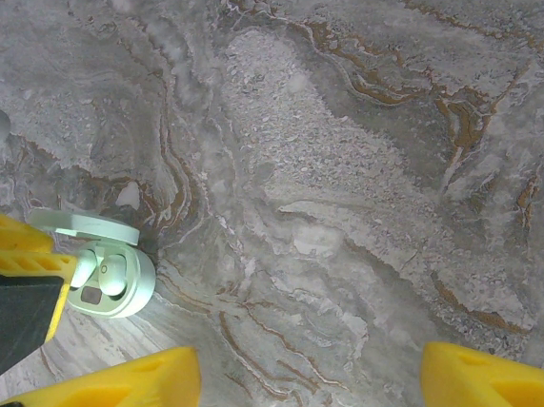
The gap between the jaw tips and the small pale earbud near x=112, y=268 is about 14.5 cm.
